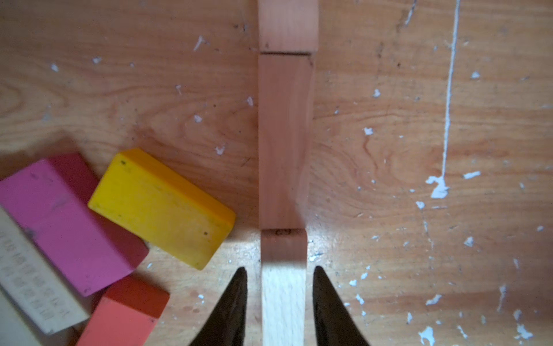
- To correct an aim that landed on the plain wood block at (287, 72) when the yellow block at (143, 196) was the target, which way in the image should it move, right or left?
- left
- Which side of centre, right or left, is the only one the red block at (125, 316) is present in?
- left
- Panning a tight window horizontally from the plain wood block at (287, 72) toward the red block at (125, 316): is that a pan to the left or right?
- left
- If the photo were rotated a quarter turn counterclockwise, would the yellow block at (143, 196) end up nearer the top or bottom?
- bottom
